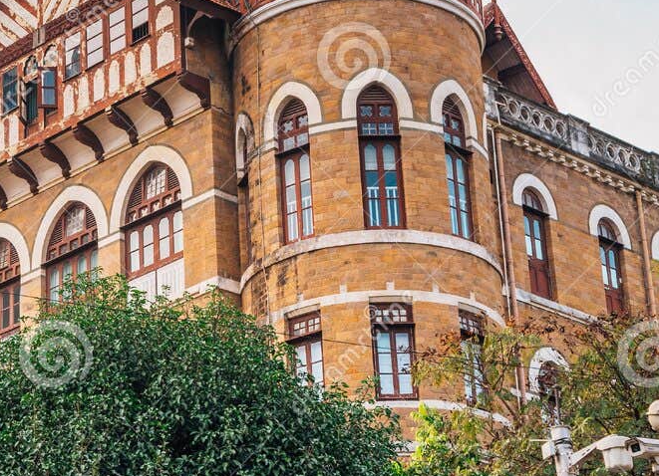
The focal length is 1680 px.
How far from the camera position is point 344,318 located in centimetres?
3009

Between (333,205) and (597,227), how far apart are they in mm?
8292

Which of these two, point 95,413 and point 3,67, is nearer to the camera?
point 95,413

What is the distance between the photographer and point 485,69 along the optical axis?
3837 cm

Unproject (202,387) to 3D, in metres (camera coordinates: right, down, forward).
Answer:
(-1.58, 1.88, 20.97)

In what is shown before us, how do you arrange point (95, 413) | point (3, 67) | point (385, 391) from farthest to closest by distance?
point (3, 67)
point (385, 391)
point (95, 413)

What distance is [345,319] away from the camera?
30096mm

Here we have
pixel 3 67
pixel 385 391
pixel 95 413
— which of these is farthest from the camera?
pixel 3 67

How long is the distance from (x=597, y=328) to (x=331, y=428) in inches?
294

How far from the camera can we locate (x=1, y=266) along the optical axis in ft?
121

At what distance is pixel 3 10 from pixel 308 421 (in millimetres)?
19323

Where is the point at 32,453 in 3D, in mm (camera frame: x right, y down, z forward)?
(-3567, 2596, 20025)

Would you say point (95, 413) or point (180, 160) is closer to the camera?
point (95, 413)

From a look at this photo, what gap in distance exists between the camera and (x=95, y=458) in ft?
64.1

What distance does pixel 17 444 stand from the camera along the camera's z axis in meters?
20.4

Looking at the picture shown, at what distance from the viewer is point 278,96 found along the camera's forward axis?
105 feet

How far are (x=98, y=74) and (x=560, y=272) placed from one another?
1047cm

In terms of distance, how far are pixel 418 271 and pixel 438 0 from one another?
5.64 metres

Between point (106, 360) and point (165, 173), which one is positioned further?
point (165, 173)

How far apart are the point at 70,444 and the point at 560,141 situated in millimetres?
18816

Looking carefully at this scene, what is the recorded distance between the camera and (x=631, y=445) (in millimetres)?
23479

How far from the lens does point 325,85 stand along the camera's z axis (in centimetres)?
3164

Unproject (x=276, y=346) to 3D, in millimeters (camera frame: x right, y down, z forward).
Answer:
(-748, 1529, 23784)
